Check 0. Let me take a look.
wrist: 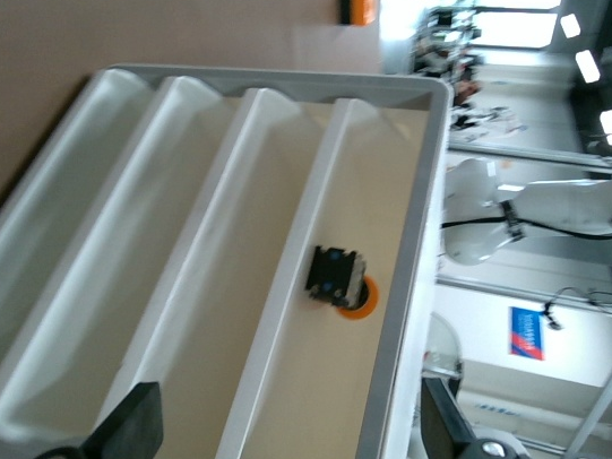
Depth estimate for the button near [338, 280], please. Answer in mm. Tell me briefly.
Somewhere near 282 mm.

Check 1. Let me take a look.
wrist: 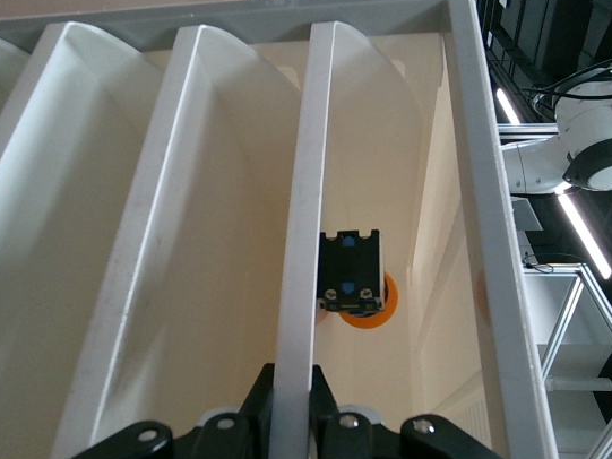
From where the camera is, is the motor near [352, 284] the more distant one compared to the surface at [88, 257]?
No.

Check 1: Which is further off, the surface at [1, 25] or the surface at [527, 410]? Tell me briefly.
I think the surface at [1, 25].

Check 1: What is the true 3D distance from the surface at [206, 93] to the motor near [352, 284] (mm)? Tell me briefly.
Best guess: 126 mm.

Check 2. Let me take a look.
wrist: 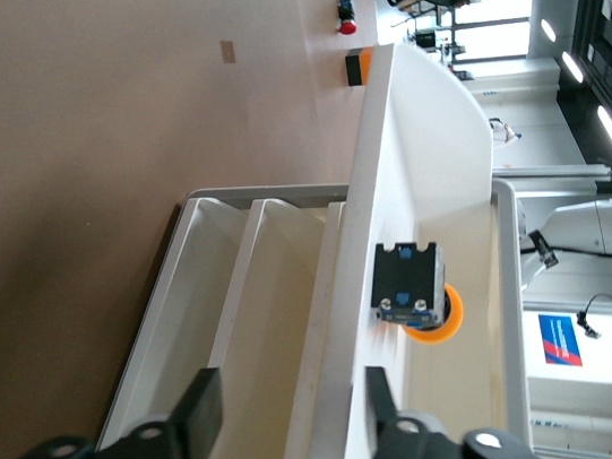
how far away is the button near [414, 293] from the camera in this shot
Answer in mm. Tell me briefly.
Maybe 204 mm.

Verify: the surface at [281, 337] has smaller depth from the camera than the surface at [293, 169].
Yes.

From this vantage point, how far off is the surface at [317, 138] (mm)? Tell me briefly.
The camera is 810 mm from the surface at [317, 138].

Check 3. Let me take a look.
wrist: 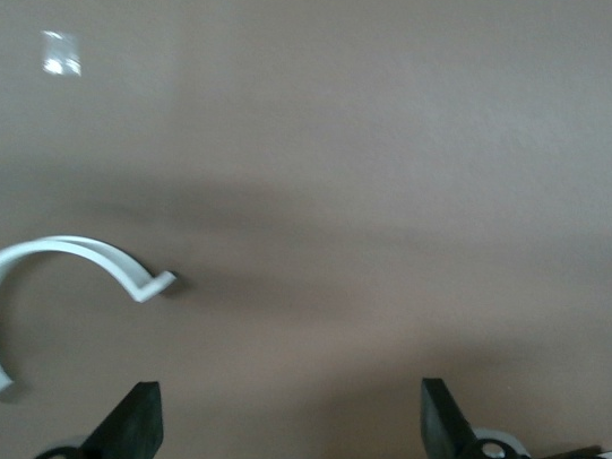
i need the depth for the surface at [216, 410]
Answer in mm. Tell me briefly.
About 386 mm.

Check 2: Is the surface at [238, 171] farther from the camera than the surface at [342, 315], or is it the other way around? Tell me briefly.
The surface at [238, 171] is deeper.

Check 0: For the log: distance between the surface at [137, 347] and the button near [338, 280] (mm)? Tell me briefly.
124 mm or so.

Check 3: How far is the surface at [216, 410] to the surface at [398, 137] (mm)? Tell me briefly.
Looks like 280 mm.

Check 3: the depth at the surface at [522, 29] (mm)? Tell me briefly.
About 328 mm.

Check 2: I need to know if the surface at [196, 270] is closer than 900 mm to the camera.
Yes.

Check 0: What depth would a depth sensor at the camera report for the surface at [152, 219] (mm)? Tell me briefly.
327 mm or so.

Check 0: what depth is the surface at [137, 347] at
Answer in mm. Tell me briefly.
Looks like 243 mm.

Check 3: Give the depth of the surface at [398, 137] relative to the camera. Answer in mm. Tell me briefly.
About 344 mm.

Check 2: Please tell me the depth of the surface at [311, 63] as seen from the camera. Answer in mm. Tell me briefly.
Roughly 779 mm from the viewpoint.

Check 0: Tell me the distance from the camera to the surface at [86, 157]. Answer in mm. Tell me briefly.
It's 349 mm away.

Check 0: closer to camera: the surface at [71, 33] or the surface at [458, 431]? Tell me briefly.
The surface at [458, 431] is nearer the lens.

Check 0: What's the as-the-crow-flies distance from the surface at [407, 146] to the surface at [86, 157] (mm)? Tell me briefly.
Best guess: 250 mm.

